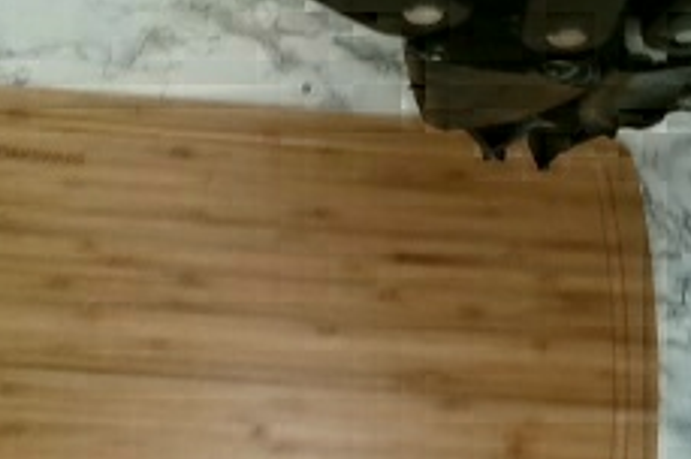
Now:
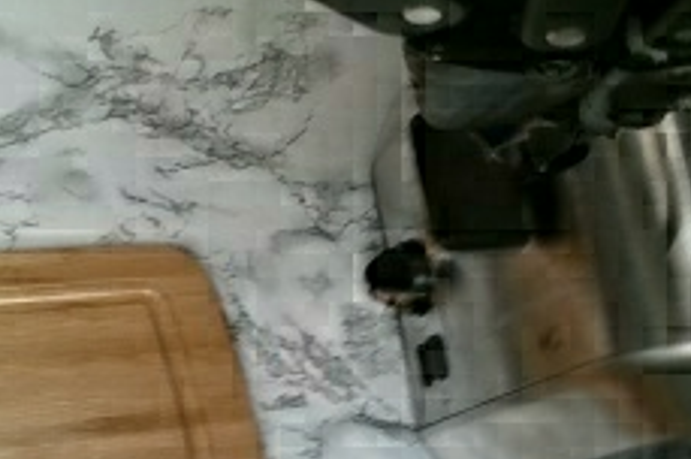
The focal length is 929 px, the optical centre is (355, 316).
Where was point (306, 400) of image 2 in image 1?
[681, 256]
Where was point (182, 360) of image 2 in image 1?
[610, 211]
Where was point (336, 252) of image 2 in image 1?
out of view
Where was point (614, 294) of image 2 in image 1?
out of view
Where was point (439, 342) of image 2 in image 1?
out of view
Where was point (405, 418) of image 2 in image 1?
out of view
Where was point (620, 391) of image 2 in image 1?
out of view
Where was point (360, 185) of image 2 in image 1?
out of view
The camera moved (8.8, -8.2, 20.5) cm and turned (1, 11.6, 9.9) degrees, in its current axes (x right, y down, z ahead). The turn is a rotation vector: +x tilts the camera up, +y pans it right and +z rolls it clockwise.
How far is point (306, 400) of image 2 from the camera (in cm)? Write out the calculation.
Same point in image 1: (681, 256)
Lens distortion: small
With the camera's turn undone = (681, 256) rotated by (-1, -11.6, -9.9) degrees = (469, 238)
Disparity in x = 469 - 306 = 163 px
Pixels from centre = 469 - 355 = 114 px
Depth = (focal length · move right - pixels from centre · move ahead) / disparity = (929 · 8.8 - 114 · 20.5) / 163 = (8175.2 - 2337) / 163 = 5838.2 / 163 = 35.8 cm
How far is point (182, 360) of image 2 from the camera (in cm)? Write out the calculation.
Same point in image 1: (610, 211)
Lens distortion: small
With the camera's turn undone = (610, 211) rotated by (-1, -11.6, -9.9) degrees = (397, 206)
Disparity in x = 397 - 182 = 215 px
Pixels from centre = 397 - 355 = 42 px
Depth = (focal length · move right - pixels from centre · move ahead) / disparity = (929 · 8.8 - 42 · 20.5) / 215 = (8175.2 - 861) / 215 = 7314.2 / 215 = 34.0 cm
